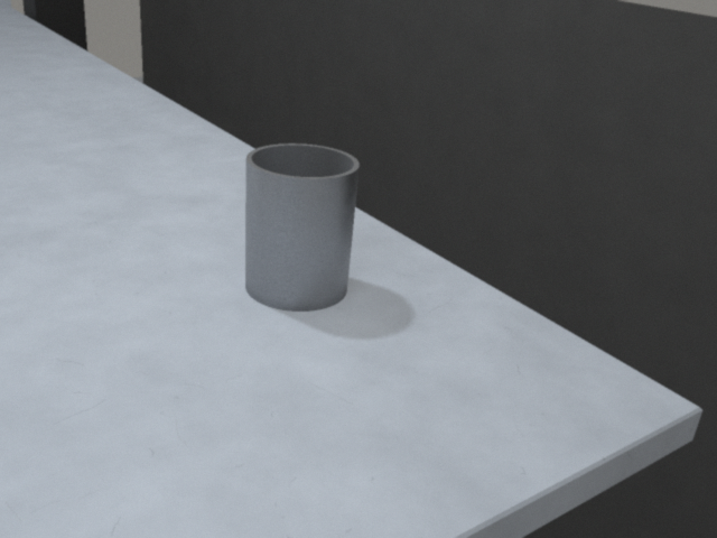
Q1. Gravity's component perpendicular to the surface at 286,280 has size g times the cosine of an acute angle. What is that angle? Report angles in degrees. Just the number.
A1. 89

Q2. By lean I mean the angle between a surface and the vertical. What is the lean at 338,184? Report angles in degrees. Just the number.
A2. 0

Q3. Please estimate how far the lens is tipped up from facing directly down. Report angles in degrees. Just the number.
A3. 64

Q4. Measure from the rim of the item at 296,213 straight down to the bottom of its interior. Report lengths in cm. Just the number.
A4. 10.7

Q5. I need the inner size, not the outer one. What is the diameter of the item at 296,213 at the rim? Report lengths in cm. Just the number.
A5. 8.0

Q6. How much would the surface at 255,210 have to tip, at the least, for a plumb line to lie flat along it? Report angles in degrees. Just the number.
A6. 1

